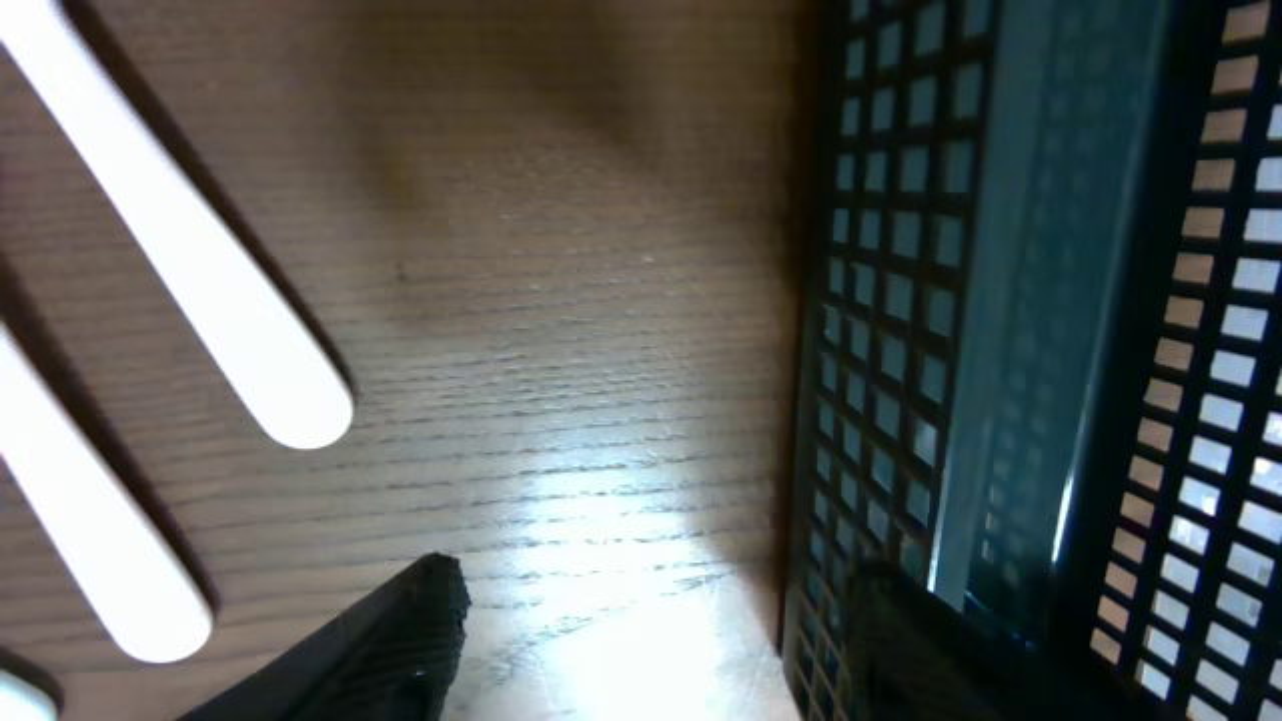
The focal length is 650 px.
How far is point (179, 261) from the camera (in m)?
0.146
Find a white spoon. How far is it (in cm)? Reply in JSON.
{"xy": [255, 337], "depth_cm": 15.3}
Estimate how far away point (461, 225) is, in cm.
15.9
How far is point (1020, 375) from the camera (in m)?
0.198
